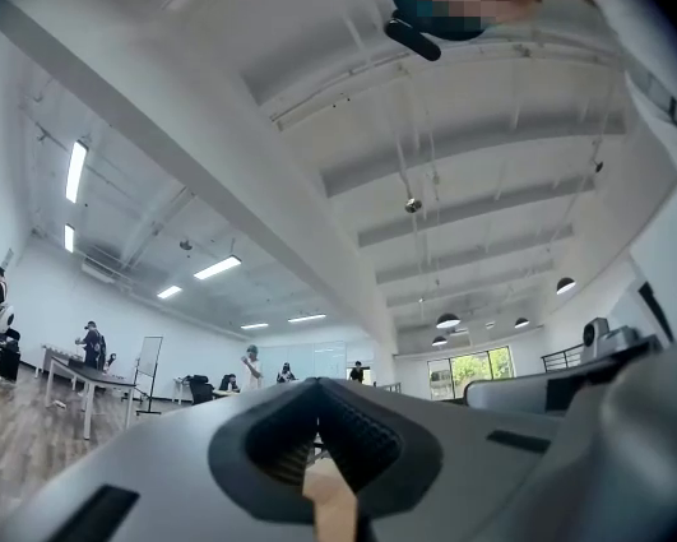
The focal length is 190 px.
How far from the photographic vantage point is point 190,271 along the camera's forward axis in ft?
13.341

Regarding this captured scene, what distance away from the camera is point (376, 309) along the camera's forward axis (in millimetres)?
4553

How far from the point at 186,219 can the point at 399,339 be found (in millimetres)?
7115

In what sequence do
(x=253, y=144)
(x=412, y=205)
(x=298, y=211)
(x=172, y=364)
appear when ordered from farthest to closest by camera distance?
(x=172, y=364), (x=412, y=205), (x=298, y=211), (x=253, y=144)

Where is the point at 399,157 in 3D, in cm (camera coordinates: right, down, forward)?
(63.0, -113.1, 177.3)

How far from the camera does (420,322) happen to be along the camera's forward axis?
22.115 ft

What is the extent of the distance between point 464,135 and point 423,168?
743mm

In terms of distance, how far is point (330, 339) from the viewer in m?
5.893

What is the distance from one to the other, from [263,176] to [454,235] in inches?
154.13

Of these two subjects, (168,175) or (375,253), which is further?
(375,253)

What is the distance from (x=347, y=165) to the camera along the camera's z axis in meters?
2.473

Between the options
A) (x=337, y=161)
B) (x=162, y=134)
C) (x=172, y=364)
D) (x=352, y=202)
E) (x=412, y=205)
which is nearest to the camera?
(x=162, y=134)

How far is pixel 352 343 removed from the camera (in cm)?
576.1

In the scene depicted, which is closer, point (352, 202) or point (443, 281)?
point (352, 202)

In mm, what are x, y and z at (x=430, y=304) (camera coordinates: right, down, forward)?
(3112, 1086, 6234)

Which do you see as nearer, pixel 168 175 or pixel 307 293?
pixel 168 175

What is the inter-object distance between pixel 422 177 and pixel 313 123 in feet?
5.559

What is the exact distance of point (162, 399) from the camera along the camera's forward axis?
139.95 inches

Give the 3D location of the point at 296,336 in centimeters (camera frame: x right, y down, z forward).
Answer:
(-139.1, 220.1, 613.9)

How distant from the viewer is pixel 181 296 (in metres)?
4.684

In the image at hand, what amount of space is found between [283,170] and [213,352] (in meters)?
6.473

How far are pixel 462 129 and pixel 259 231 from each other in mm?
2797

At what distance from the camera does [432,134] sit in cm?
214.5
